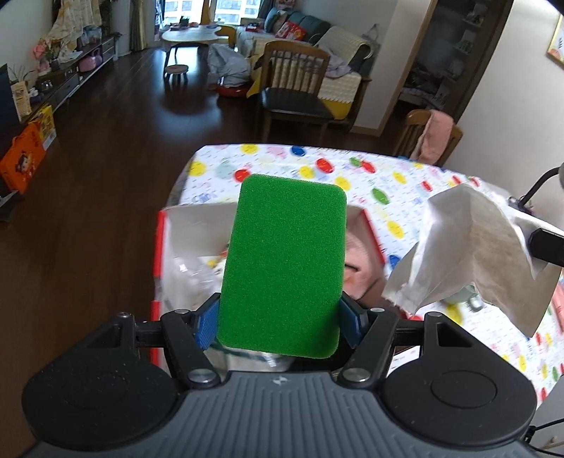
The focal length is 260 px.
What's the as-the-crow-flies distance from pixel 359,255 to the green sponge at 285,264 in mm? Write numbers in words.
Two hundred twenty-nine millimetres
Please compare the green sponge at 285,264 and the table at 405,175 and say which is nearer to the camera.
The green sponge
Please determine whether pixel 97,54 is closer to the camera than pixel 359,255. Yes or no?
No
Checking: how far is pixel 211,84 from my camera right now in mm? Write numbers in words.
Two thousand two hundred sixty-four millimetres
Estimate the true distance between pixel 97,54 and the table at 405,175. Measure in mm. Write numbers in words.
Three thousand six hundred ninety-eight millimetres
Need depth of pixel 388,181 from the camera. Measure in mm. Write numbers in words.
Six hundred two millimetres
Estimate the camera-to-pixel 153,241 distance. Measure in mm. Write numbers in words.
One thousand one hundred sixty-four millimetres
